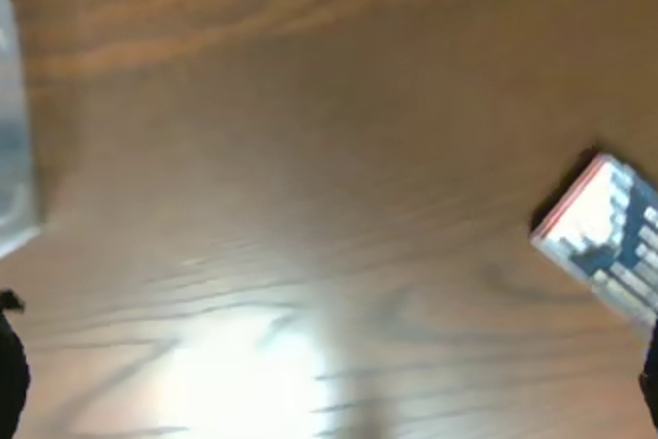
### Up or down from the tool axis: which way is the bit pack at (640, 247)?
down

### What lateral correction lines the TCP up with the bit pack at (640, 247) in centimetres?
right 19.9

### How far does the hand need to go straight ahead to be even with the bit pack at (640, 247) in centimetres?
27.8

